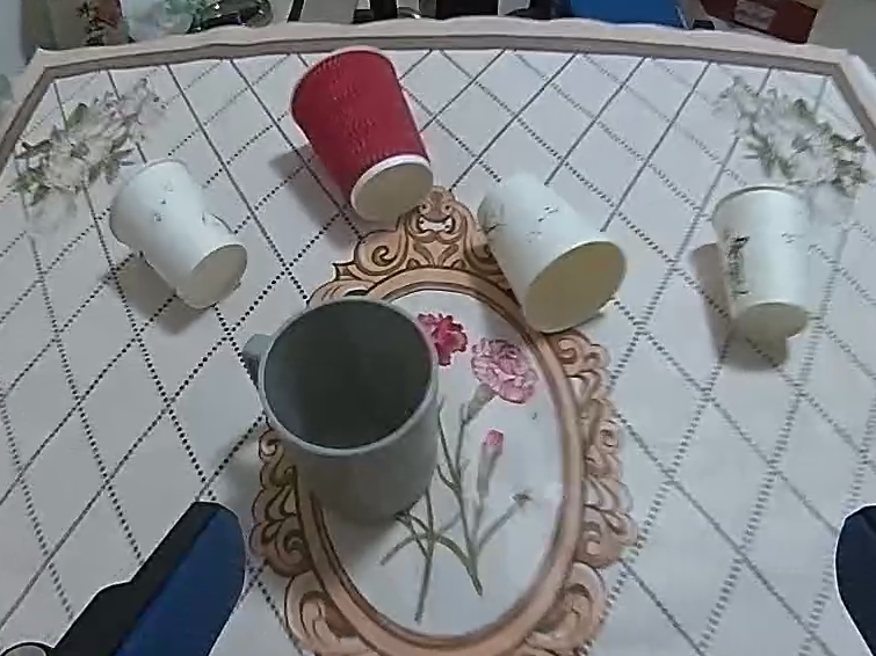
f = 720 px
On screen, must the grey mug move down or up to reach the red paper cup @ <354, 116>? up
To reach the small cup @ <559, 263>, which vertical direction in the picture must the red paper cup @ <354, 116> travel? down
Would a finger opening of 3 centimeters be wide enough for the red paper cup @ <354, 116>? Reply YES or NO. NO
